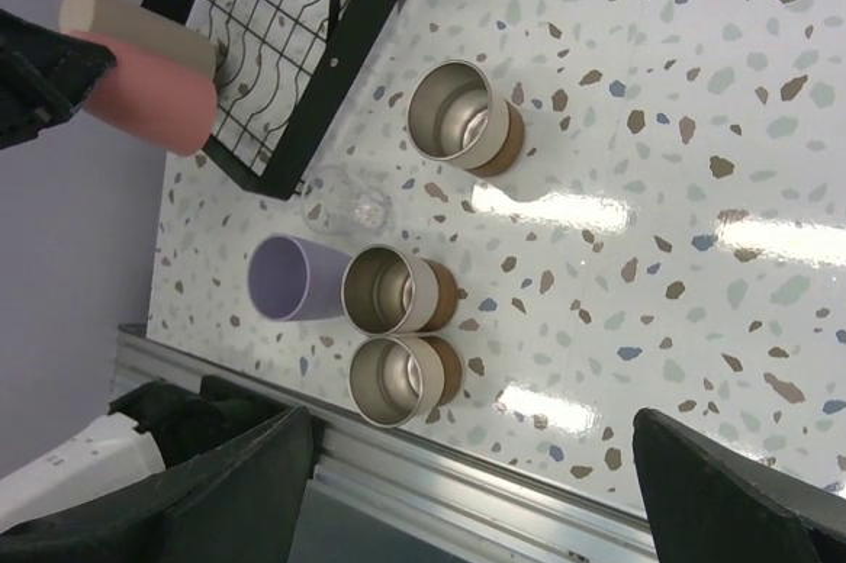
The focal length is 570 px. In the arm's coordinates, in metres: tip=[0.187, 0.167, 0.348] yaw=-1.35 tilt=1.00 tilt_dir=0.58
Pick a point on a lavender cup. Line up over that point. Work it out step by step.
Lavender cup: pixel (289, 277)
Spot straight below the gripper: (683, 387)
Gap right in the picture ≈ -0.344 m
Gap up in the picture ≈ 0.102 m
Picture right, in the arm's axes = (cos(yaw), sin(yaw)) = (cos(-1.35), sin(-1.35)) = (0.219, -0.976)
Picture up, in the arm's axes = (-sin(yaw), cos(yaw)) = (0.976, 0.219)
Move = gap right × picture right + gap up × picture up = -0.344 × (0.219, -0.976) + 0.102 × (0.976, 0.219) = (0.024, 0.358) m
New position = tip + move = (0.187, 0.167) + (0.024, 0.358) = (0.211, 0.525) m
Distance to move = √(0.024² + 0.358²) = 0.359 m
Lined up before the move (within 0.02 m)? 0.359 ≥ 0.02, so no
